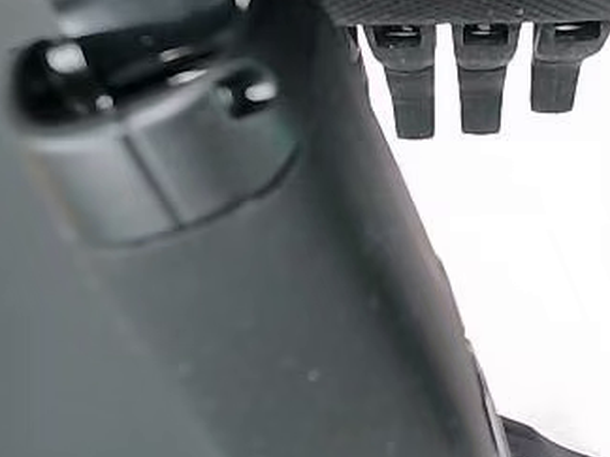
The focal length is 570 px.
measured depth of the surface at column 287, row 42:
0.061 m
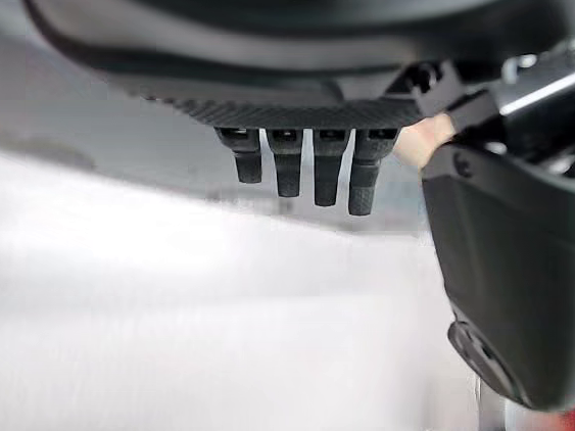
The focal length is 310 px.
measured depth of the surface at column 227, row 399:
0.742 m
